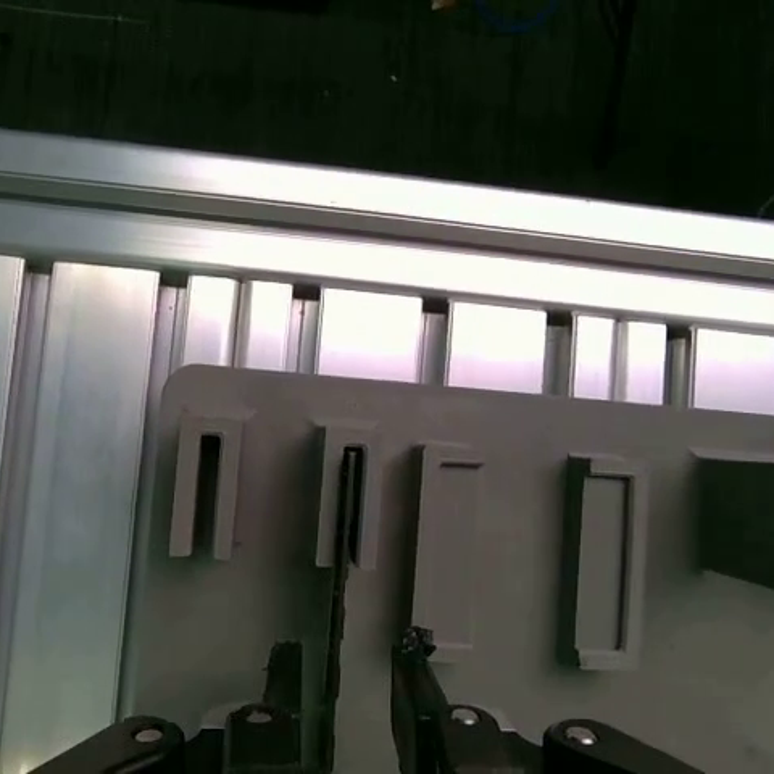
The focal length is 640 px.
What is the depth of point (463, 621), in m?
0.18
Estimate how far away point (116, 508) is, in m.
0.18
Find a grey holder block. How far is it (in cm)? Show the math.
Position in the image: (758, 500)
Endpoints: (757, 455), (757, 584)
Apparent size = 584 - 455 = 129 px
True size ≈ 3.4 cm
Distance = focal length · true size / apparent size = 640 · 3.4 / 129 = 16.9 cm
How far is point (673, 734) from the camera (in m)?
0.19
